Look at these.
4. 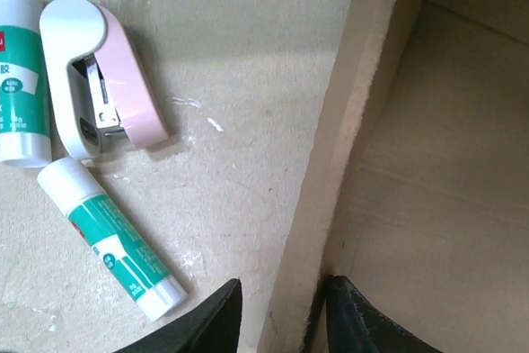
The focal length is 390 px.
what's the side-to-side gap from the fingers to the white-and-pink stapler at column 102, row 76 left 8.5 centimetres
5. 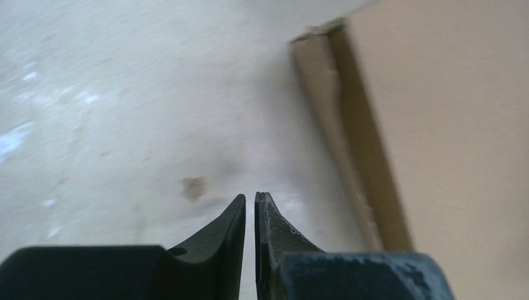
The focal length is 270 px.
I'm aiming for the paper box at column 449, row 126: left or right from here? right
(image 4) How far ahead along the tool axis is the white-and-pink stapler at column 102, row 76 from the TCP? 8.0 centimetres
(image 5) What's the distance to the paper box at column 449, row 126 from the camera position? 16.6 centimetres
